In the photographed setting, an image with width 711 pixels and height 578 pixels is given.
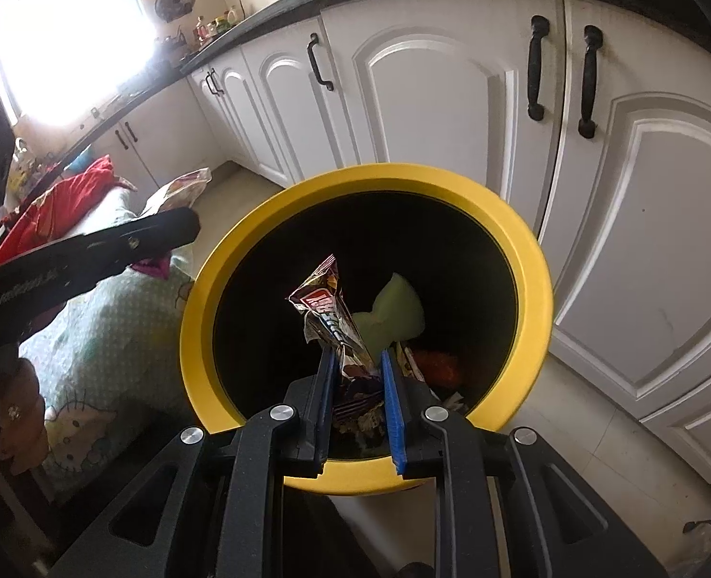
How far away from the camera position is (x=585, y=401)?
0.457m

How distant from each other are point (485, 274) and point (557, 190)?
192 mm

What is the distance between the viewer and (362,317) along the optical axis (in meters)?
0.343

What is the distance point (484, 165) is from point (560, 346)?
374mm

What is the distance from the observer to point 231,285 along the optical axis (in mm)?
251

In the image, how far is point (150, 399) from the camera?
0.647ft

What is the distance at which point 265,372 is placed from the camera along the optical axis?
10.26 inches

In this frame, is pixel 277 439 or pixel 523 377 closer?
pixel 277 439

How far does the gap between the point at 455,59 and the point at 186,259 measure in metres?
0.393

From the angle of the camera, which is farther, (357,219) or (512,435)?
(357,219)

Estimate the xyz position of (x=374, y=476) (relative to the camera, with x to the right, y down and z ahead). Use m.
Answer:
(0.009, 0.088, 0.119)

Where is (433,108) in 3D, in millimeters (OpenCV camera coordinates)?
(113, -262, 357)

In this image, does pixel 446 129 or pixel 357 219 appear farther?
pixel 446 129

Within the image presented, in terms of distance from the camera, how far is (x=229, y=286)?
248mm

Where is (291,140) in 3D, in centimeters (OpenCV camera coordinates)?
(-19.1, -43.6, 77.5)

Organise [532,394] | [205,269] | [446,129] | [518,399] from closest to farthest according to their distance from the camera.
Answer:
[518,399]
[205,269]
[446,129]
[532,394]

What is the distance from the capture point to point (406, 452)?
2.73 inches

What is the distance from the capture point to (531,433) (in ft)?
0.221

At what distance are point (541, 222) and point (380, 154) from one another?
1.075 ft

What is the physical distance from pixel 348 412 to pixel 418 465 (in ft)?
0.166

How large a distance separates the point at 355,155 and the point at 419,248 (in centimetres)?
38.8

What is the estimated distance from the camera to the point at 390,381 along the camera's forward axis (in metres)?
0.100

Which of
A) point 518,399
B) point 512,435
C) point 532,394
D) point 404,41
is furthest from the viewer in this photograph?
point 532,394
